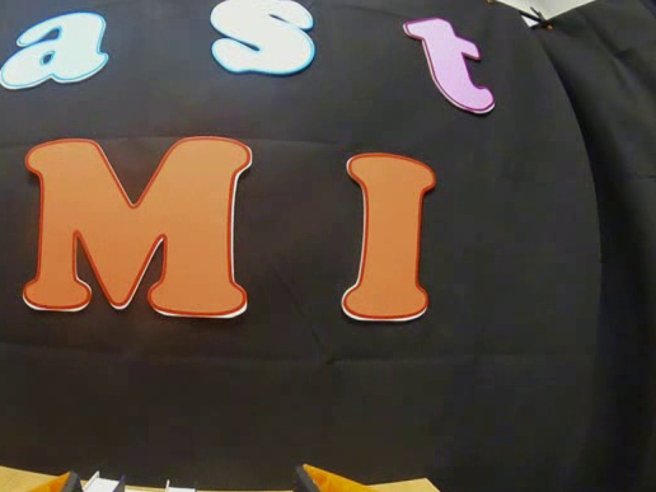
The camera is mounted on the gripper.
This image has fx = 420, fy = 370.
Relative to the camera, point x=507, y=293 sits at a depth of 0.68 metres.
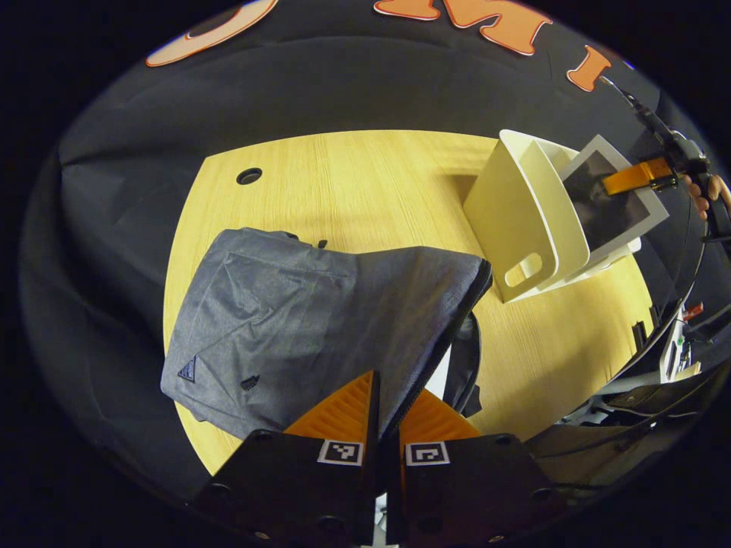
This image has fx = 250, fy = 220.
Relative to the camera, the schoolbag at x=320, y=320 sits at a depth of 0.30 metres.
